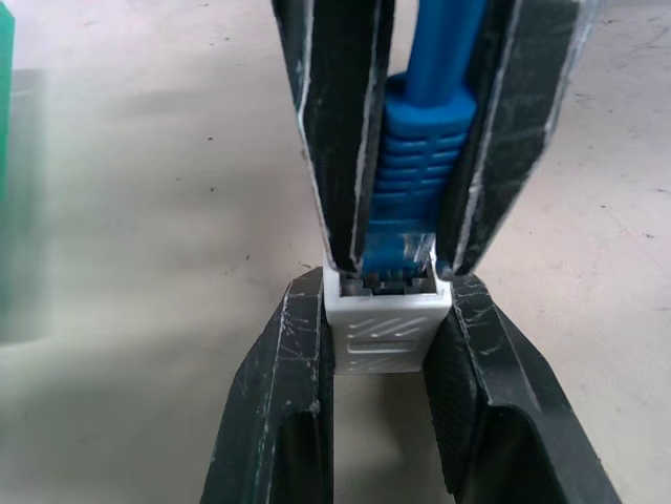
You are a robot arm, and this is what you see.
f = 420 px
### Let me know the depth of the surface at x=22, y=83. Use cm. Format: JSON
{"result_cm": 17.0}

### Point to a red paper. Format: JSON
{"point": null}

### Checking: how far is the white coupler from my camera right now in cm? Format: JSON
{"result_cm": 7.6}

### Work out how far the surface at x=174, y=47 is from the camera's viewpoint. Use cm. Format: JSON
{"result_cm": 18.1}

